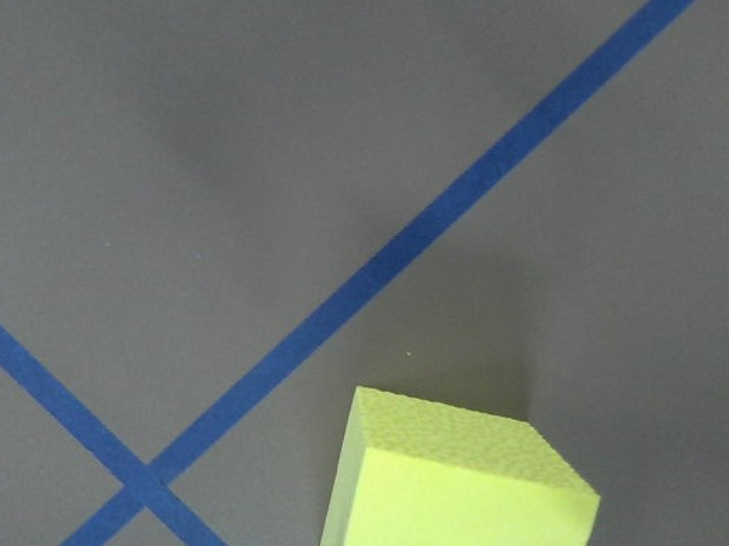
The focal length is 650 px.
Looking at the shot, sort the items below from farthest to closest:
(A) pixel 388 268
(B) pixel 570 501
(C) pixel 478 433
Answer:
(A) pixel 388 268, (C) pixel 478 433, (B) pixel 570 501

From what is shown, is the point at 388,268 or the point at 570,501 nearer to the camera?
the point at 570,501

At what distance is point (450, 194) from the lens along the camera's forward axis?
21.4cm

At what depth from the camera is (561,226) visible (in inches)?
8.55

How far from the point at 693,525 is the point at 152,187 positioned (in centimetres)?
21.9

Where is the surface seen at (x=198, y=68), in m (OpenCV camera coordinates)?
(-0.052, -0.065, 0.205)

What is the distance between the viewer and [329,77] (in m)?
0.208

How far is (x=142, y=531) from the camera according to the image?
21.8cm

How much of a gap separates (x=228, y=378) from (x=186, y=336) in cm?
2.0

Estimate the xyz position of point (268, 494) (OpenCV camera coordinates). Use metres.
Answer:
(-0.033, 0.076, 0.219)

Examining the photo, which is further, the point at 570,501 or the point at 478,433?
the point at 478,433

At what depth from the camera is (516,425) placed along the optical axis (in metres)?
0.212

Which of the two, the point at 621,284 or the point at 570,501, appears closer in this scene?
the point at 570,501

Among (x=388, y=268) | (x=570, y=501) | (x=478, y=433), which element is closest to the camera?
(x=570, y=501)

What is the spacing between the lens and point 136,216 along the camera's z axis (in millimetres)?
208

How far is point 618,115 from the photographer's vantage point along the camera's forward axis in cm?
21.5

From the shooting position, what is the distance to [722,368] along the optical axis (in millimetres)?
225

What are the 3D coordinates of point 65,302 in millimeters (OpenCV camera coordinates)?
(-97, 10, 209)

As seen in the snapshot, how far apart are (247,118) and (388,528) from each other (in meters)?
0.130

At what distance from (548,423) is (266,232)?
0.115 m

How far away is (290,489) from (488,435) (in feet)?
0.236

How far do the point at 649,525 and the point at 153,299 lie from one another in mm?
188

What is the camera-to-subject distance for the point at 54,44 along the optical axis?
0.663 ft
